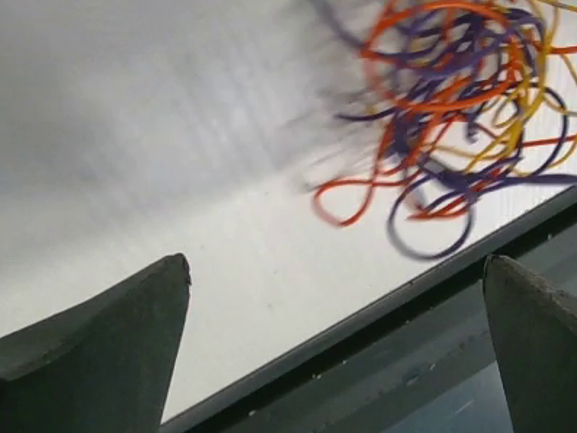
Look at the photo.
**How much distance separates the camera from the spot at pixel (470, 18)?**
16.9 centimeters

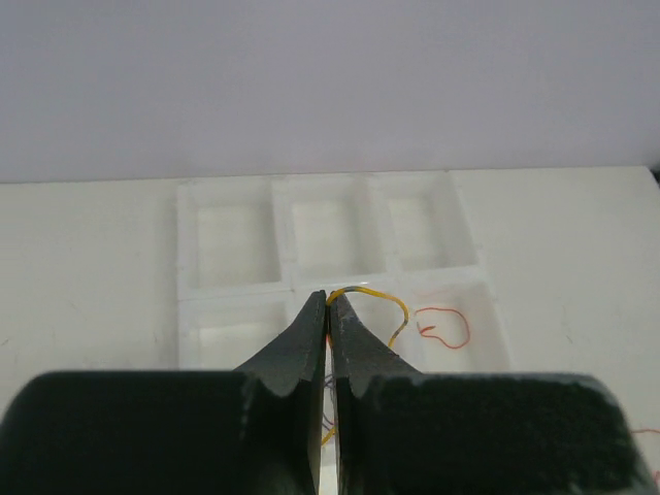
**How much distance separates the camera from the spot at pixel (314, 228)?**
56.5 centimeters

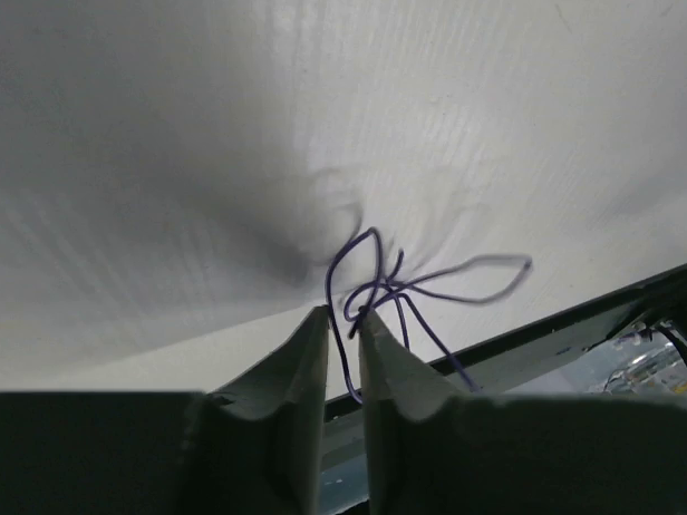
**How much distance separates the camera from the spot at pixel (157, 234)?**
10.1 centimeters

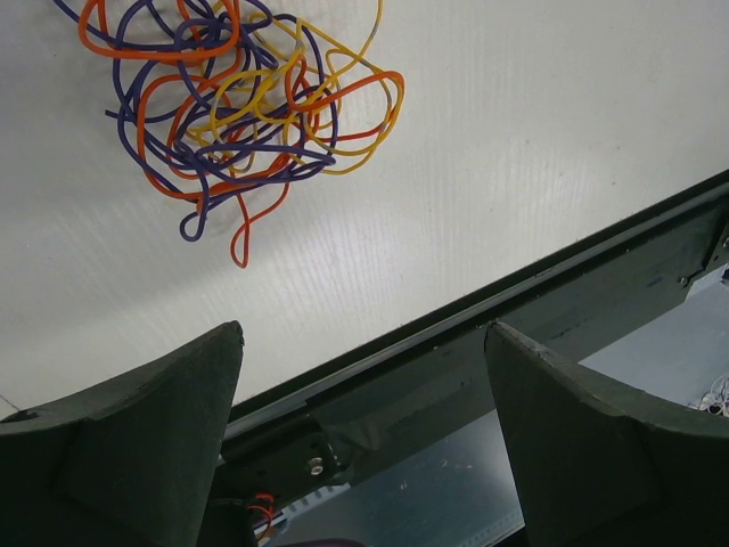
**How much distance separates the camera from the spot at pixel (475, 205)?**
26.4 centimeters

